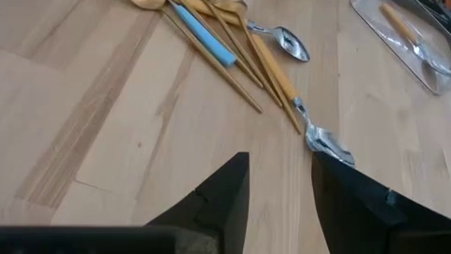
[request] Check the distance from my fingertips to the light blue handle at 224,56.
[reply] The gap is 23.2 centimetres.
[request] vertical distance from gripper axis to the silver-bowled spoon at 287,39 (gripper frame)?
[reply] 0.3 centimetres up.
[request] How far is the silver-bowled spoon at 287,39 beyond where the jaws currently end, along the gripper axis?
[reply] About 29.7 centimetres, forward only.
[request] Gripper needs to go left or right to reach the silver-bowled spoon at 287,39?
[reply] Right.
